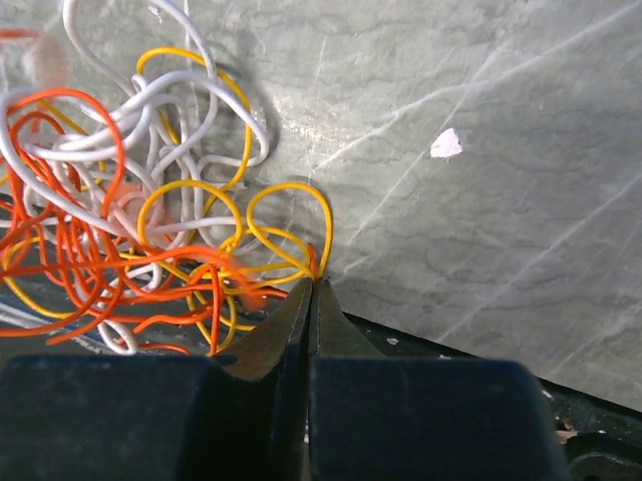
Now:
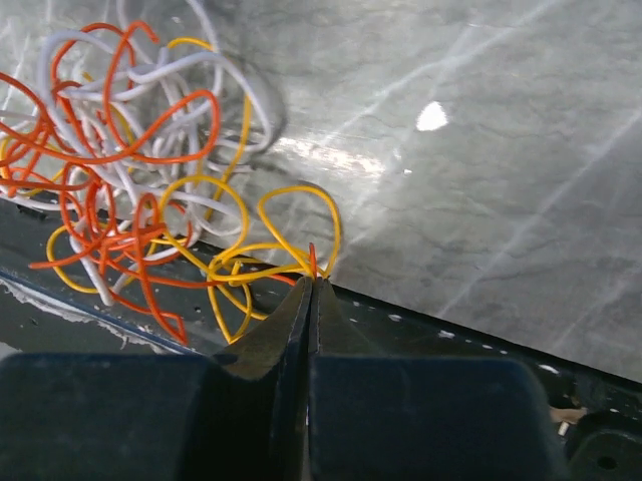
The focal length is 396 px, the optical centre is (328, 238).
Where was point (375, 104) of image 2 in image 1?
[385, 126]
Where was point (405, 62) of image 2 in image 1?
[422, 83]
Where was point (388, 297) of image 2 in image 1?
[387, 321]
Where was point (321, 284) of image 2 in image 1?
on the gripper
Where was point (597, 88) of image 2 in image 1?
[625, 128]
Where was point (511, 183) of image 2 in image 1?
[524, 218]
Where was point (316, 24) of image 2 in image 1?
[322, 31]
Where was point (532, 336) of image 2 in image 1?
[530, 363]
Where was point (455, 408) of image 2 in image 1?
on the gripper
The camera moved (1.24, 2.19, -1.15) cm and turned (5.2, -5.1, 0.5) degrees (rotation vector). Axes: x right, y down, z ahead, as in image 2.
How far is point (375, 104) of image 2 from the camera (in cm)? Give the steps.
Same point in image 1: (385, 126)
Lens distortion: small
With the camera's turn undone = (385, 126) rotated by (-5.2, 5.1, -0.5) degrees = (419, 162)
Shift in y = 162 − 104 = 58 px
Pixels from centre = 162 − 238 = -76 px
Depth = (focal length × move down − pixels from centre × move ahead) / shift = (396 × 2.19 − (-76) × (-1.15)) / 58 = (867.24 − 87.4) / 58 = 779.84 / 58 = 13.4 cm
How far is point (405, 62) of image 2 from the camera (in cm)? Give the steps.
Same point in image 1: (422, 83)
Lens distortion: small
With the camera's turn undone = (422, 83) rotated by (-5.2, 5.1, -0.5) degrees = (455, 119)
Shift in y = 119 − 62 = 57 px
Pixels from centre = 119 − 238 = -119 px
Depth = (focal length × move down − pixels from centre × move ahead) / shift = (396 × 2.19 − (-119) × (-1.15)) / 57 = (867.24 − 136.85) / 57 = 730.39 / 57 = 12.8 cm
